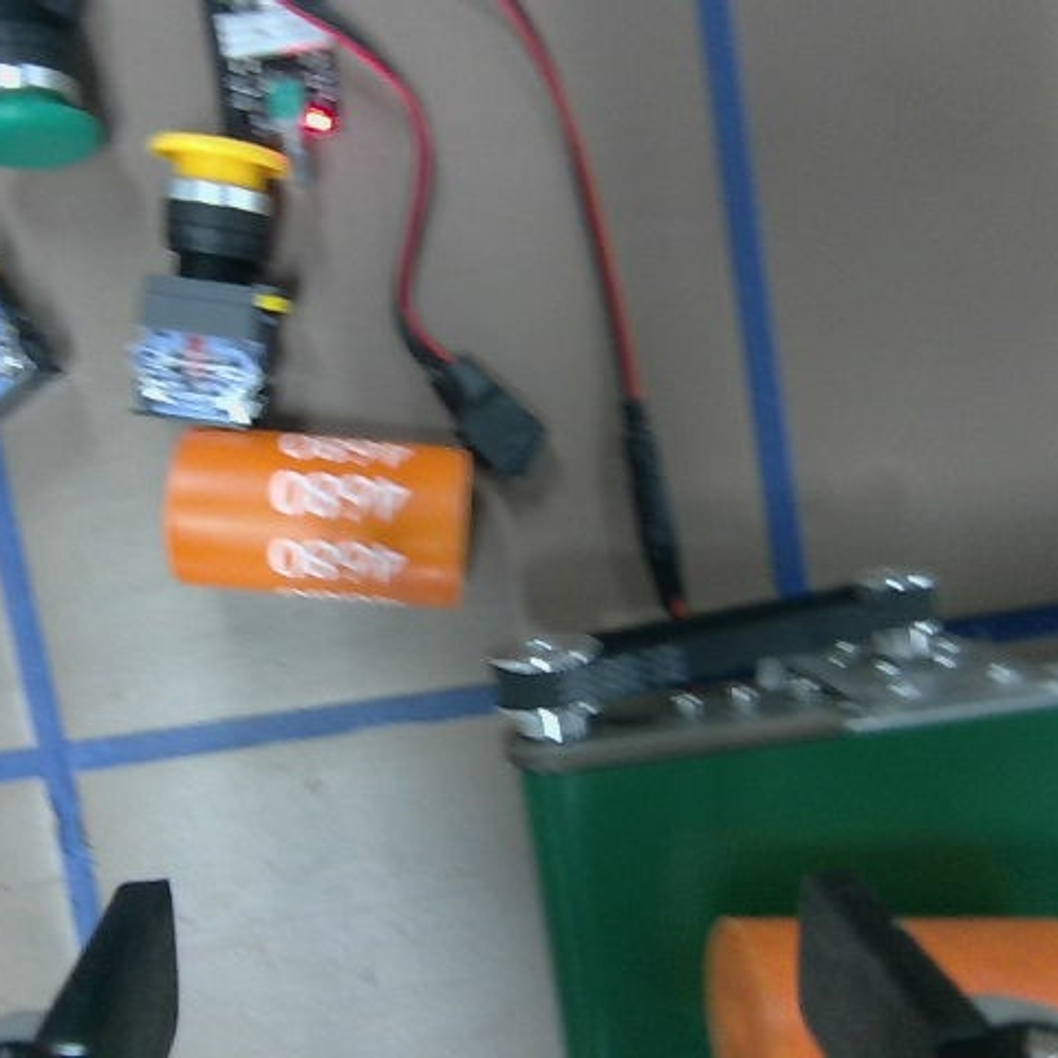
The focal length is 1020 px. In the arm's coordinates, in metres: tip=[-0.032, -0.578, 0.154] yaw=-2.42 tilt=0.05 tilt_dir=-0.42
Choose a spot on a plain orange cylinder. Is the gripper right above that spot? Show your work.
Plain orange cylinder: pixel (1032, 959)
Going straight down, the gripper lands at: (453, 681)
Offset right in the image ≈ 0.128 m
Offset up in the image ≈ -0.048 m
Image right, in the arm's axes = (cos(yaw), sin(yaw)) = (cos(-2.42), sin(-2.42)) = (-0.751, -0.661)
Image up, in the arm's axes = (-sin(yaw), cos(yaw)) = (0.661, -0.751)
Move = offset right × image right + offset up × image up = 0.128 × (-0.751, -0.661) + (-0.048) × (0.661, -0.751) = (-0.128, -0.049) m
Target = tip + move = (-0.032, -0.578) + (-0.128, -0.049) = (-0.160, -0.627) m
Length of the move = √((-0.128)² + (-0.049)²) = 0.137 m
Lined up (within 0.02 m)? 0.137 ≥ 0.02, so no
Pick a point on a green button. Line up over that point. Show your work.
Green button: pixel (23, 131)
Going straight down, the gripper lands at: (453, 681)
Offset right in the image ≈ -0.114 m
Offset up in the image ≈ 0.161 m
Image right, in the arm's axes = (cos(yaw), sin(yaw)) = (cos(-2.42), sin(-2.42)) = (-0.751, -0.661)
Image up, in the arm's axes = (-sin(yaw), cos(yaw)) = (0.661, -0.751)
Move = offset right × image right + offset up × image up = -0.114 × (-0.751, -0.661) + 0.161 × (0.661, -0.751) = (0.192, -0.046) m
Target = tip + move = (-0.032, -0.578) + (0.192, -0.046) = (0.160, -0.624) m
Length of the move = √(0.192² + (-0.046)²) = 0.197 m
Already lined up (within 0.02 m)? 0.197 ≥ 0.02, so no
